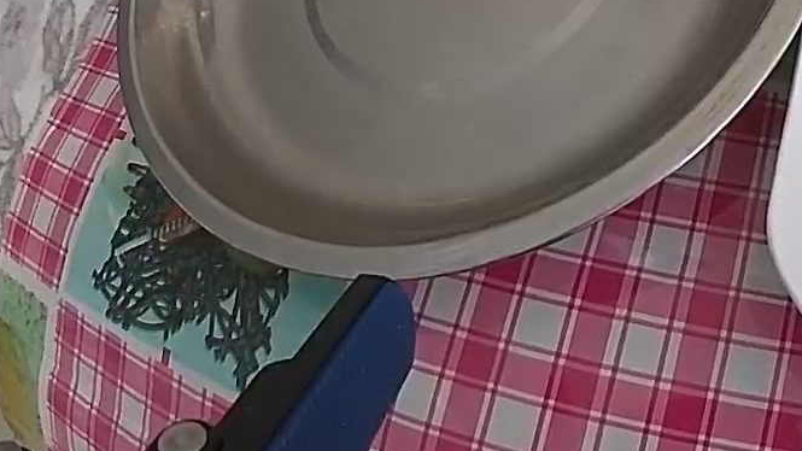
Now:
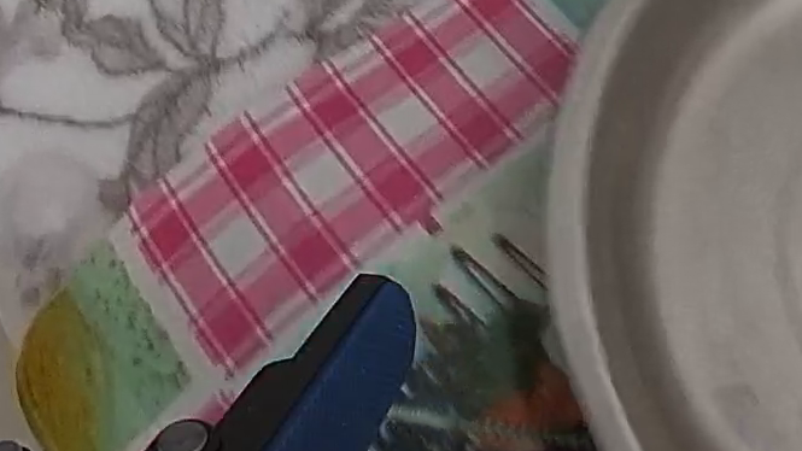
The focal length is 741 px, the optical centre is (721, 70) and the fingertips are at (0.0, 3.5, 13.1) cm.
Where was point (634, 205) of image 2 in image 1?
[196, 68]
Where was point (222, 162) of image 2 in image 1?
[27, 179]
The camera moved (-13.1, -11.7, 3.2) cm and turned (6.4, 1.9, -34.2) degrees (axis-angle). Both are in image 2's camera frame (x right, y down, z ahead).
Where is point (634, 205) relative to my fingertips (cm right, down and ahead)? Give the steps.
Same point in image 1: (196, 68)
Lens distortion: too large to triangulate
Depth: about 17.3 cm
Right of the camera = (x - centre x) * depth / focal length = (634 - 721) * 17.3 / 741 = -2.0 cm
Down from the camera = (y - centre y) * depth / focal length = (205 - 70) * 17.3 / 741 = 3.2 cm
Offset = (right, down, depth) - fingertips = (-2.0, 3.2, 17.3) - (0.0, 3.5, 13.1) = (-2.0, -0.3, 4.2) cm
Between the fingers? no
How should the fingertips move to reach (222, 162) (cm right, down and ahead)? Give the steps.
Same point in image 1: (27, 179)
Lens distortion: too large to triangulate
Depth: about 14.4 cm
Right of the camera: about -11.7 cm
Down from the camera: about 2.1 cm
Offset = (right, down, depth) - fingertips = (-11.7, 2.1, 14.4) - (0.0, 3.5, 13.1) = (-11.7, -1.4, 1.3) cm
Between the fingers? no
